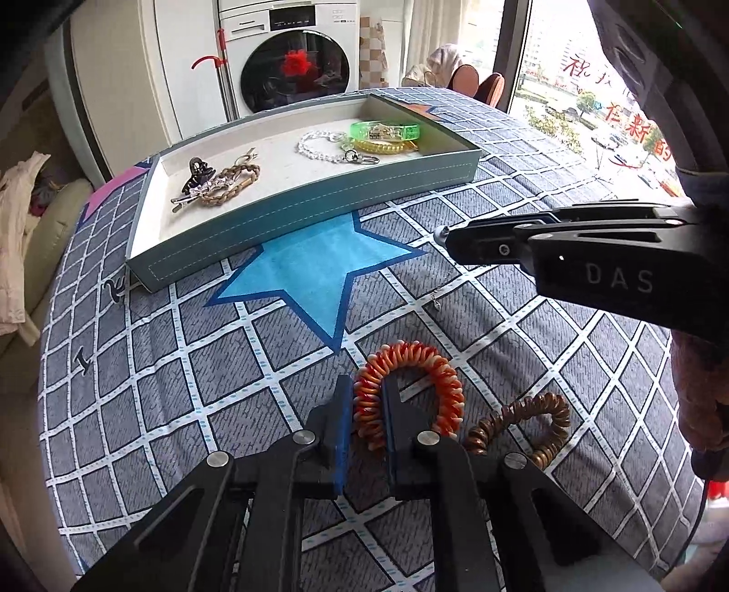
Operator: Taking the point at [345, 337] as the closer one, how much farther is the point at [233, 164]?
Robot: about 4.1 inches
Operator: Which lies at the greater depth: the point at [179, 397] or the point at [341, 545]?
Robot: the point at [179, 397]
Operator: Estimate the real-world distance between the point at [179, 397] and the point at [406, 226].
Robot: about 7.1 inches
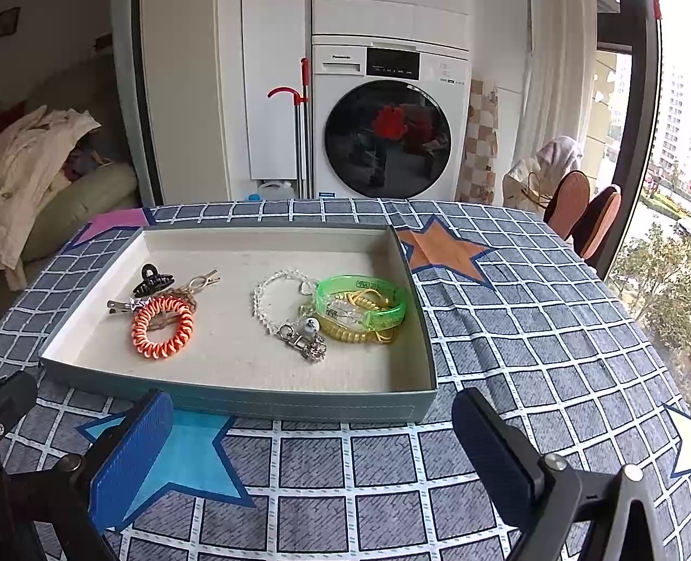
Operator: Taking the point at [481, 505] as the closer one, how much farther is the point at [64, 393]?
Robot: about 1.2 inches
Operator: Which lies at the greater depth: the point at [55, 444] or the point at [399, 96]?
Robot: the point at [399, 96]
Operator: Estimate the real-world distance between the point at [399, 96] and the point at [55, 444].
Robot: about 51.3 inches
